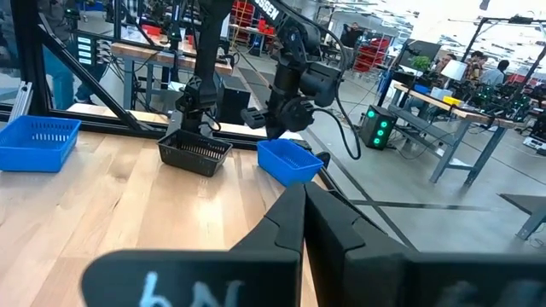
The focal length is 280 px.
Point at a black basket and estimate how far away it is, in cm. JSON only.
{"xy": [196, 158], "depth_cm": 62.3}
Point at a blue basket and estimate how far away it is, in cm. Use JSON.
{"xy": [38, 139], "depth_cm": 60.5}
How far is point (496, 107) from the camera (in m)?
3.362
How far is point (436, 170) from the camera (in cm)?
333.6
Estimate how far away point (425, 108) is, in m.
3.852
